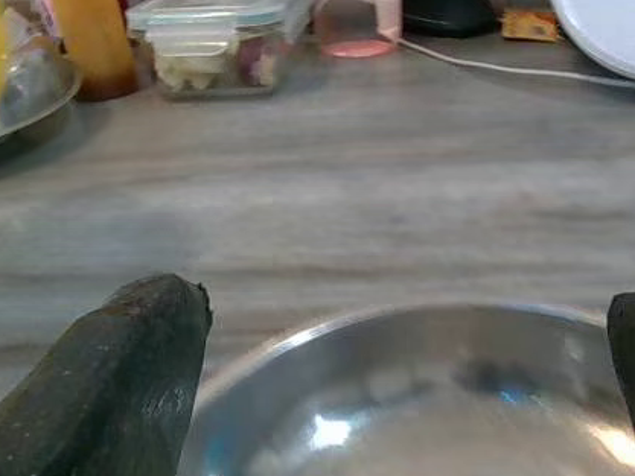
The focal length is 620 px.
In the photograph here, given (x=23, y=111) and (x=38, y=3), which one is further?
(x=38, y=3)

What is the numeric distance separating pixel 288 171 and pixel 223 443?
0.651 ft

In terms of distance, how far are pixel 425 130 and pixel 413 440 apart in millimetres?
247

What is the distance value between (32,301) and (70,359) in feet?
0.69

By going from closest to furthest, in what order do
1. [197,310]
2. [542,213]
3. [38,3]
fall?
[197,310], [542,213], [38,3]

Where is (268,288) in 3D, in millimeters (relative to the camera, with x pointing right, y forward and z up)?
(-20, 252, -20)

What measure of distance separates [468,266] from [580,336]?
8.1cm

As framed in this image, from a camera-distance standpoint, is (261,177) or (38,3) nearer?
(261,177)

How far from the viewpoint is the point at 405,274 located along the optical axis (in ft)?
0.82

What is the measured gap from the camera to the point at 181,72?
44.8 cm

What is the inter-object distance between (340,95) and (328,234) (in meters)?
0.19

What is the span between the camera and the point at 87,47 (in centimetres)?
46.2

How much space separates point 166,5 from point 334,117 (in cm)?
15.2

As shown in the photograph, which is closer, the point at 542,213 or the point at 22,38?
the point at 542,213

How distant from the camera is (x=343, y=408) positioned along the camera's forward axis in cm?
18.4

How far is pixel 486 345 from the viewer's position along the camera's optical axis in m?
0.18

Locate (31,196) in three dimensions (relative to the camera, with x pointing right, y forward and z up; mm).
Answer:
(-154, 346, 22)

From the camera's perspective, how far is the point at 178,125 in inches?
16.66

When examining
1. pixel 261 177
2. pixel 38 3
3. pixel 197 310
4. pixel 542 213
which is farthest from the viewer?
pixel 38 3

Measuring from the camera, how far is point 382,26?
1.740 feet

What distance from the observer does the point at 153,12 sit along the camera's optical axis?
43.7cm

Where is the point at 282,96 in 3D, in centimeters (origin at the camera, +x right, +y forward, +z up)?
(-2.5, 45.4, 10.2)

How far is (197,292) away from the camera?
101mm
